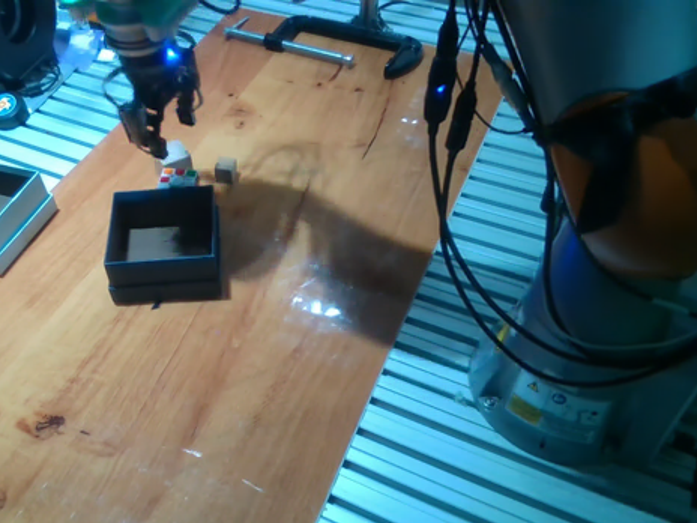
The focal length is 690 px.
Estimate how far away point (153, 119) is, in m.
0.890
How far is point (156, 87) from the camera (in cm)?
87.2
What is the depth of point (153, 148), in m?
0.918
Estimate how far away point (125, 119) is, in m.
0.866
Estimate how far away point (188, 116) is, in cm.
97.3
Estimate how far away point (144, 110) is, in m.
0.904
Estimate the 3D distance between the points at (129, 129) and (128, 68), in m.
0.078
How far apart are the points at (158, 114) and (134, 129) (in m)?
0.038
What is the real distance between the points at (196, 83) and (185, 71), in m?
0.021
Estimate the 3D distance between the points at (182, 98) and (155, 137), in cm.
8.5
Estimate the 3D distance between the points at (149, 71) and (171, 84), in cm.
6.2
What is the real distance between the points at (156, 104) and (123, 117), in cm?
4.7
